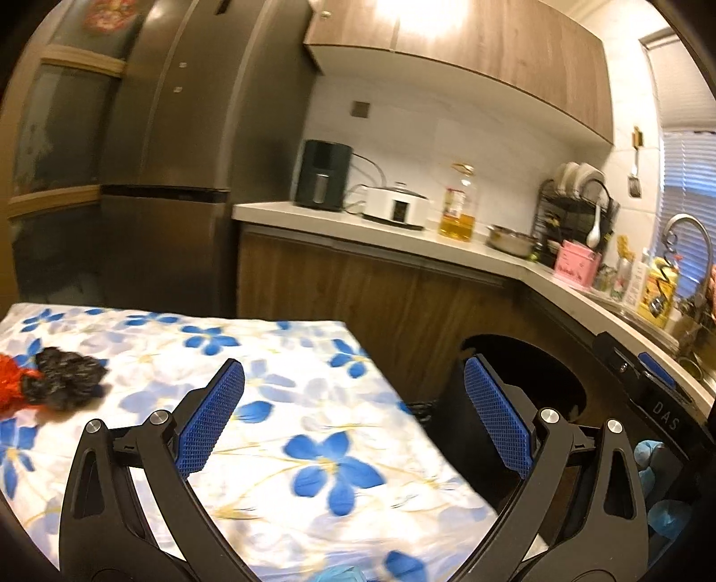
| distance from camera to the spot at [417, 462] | 9.8 in |
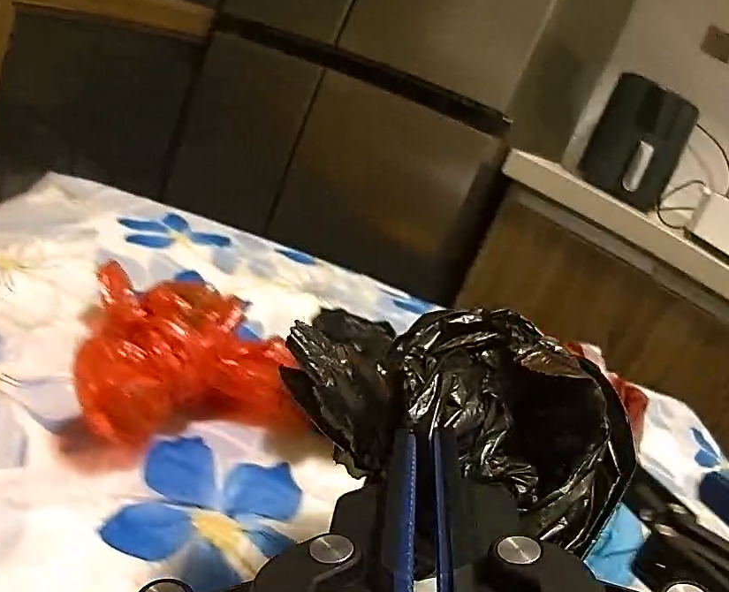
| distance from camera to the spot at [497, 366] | 5.9 in |
